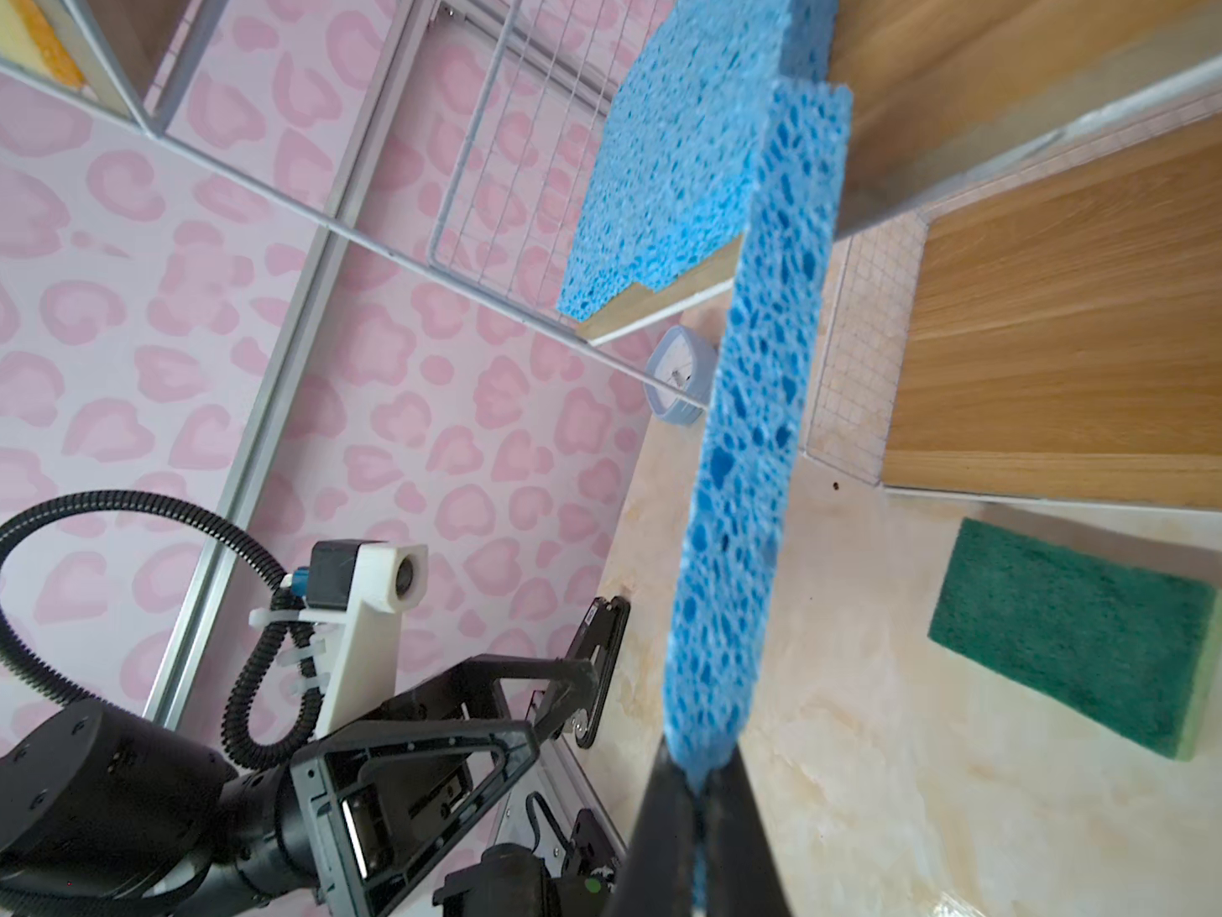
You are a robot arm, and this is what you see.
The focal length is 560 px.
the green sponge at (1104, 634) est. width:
6.5 cm.
